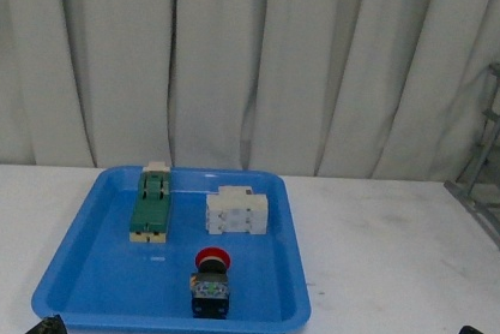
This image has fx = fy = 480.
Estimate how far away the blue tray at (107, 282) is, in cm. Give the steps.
True span: about 26.0 cm
Opposite edges: (60, 246), (298, 257)
Span in pixels = sqrt((298 - 60)^2 + (257 - 246)^2) = 238 px
Depth = focal length * true span / span in pixels = 480 * 26.0 / 238 = 52.4 cm
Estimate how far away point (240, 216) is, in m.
0.595
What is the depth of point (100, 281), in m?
0.522
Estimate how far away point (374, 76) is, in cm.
64.5
